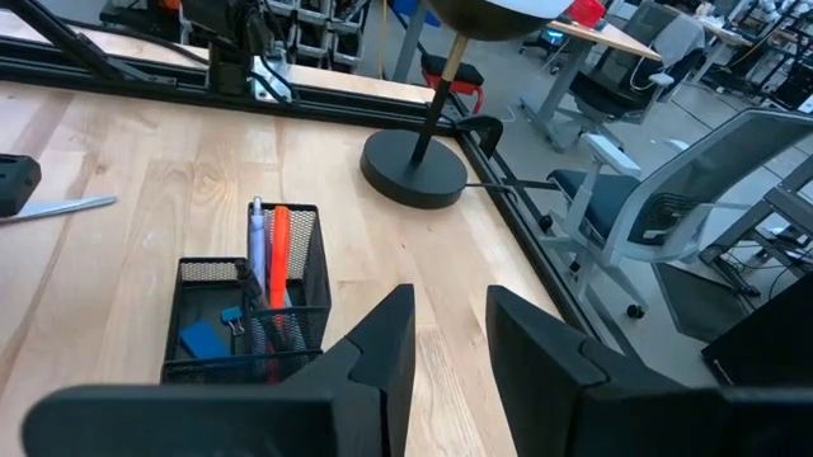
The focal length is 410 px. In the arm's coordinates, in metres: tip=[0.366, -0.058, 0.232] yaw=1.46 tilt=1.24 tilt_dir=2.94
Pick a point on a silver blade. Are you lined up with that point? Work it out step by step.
Silver blade: at (67, 205)
Going straight down, the gripper lands: below the picture
Gap right in the picture ≈ -0.275 m
Gap up in the picture ≈ 0.228 m
Picture right, in the arm's axes = (cos(yaw), sin(yaw)) = (cos(1.46), sin(1.46)) = (0.111, 0.994)
Picture up, in the arm's axes = (-sin(yaw), cos(yaw)) = (-0.994, 0.111)
Move = gap right × picture right + gap up × picture up = -0.275 × (0.111, 0.994) + 0.228 × (-0.994, 0.111) = (-0.257, -0.248) m
Target = tip + move = (0.366, -0.058) + (-0.257, -0.248) = (0.109, -0.306) m
Length of the move = √((-0.257)² + (-0.248)²) = 0.357 m
Lined up (within 0.02 m)? 0.357 ≥ 0.02, so no
